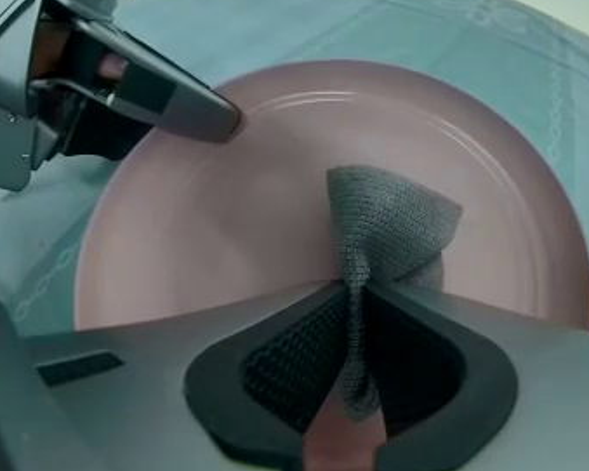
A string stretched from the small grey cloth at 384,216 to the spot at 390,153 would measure 0.066m.
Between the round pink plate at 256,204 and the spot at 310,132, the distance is 0.061m.
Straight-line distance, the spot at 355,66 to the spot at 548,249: 0.167m.
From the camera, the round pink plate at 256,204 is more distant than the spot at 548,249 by 0.062m.
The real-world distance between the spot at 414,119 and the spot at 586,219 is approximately 0.144m.
